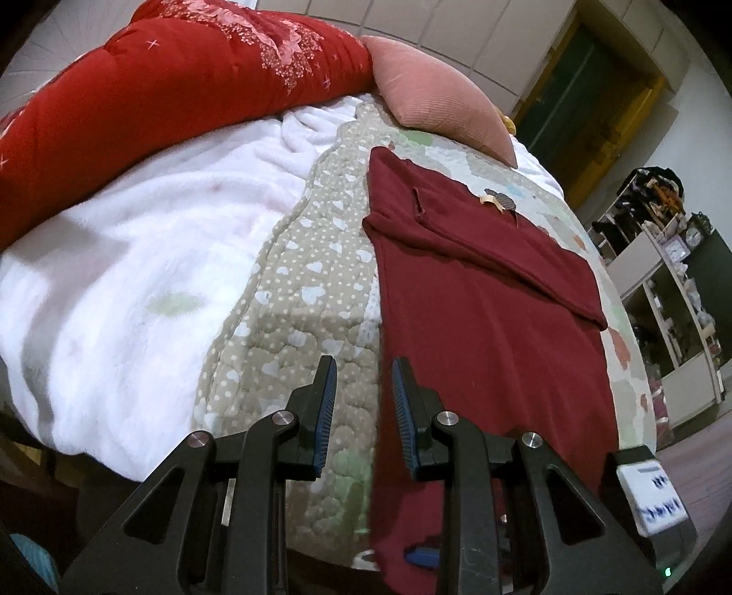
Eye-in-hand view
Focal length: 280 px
The range offset of the spot at pixel (x=483, y=119) beyond the spot at pixel (x=187, y=365) is 38.1 cm.
Relative to the camera, the spot at pixel (x=197, y=393) sits at a depth of 13.3 cm.
Measured point to point, the spot at pixel (x=356, y=409) and the spot at pixel (x=423, y=462) are 10.8 cm apart.
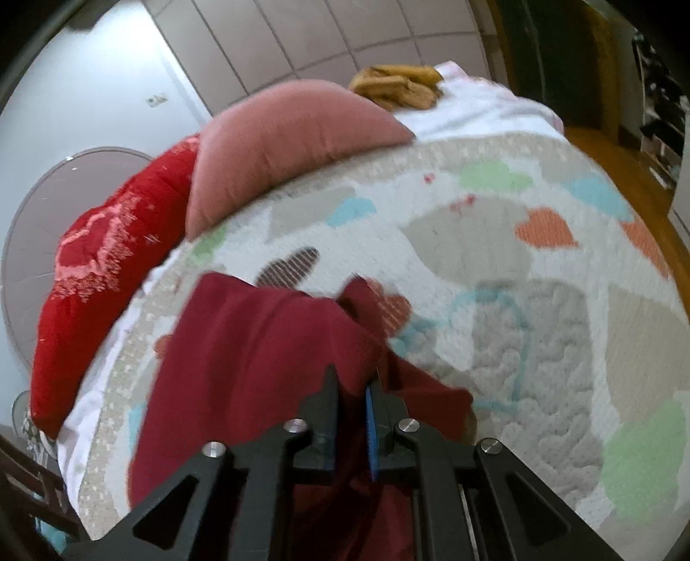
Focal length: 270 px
The range offset of the spot at pixel (x=471, y=93) beyond the spot at pixel (x=310, y=448) is 39.5 cm.
Relative to the camera, the spot at pixel (x=532, y=235) sits at a depth of 18.1 cm.
Measured point to point, the spot at pixel (x=560, y=427) and the spot at pixel (x=310, y=448) are 14.2 cm apart.
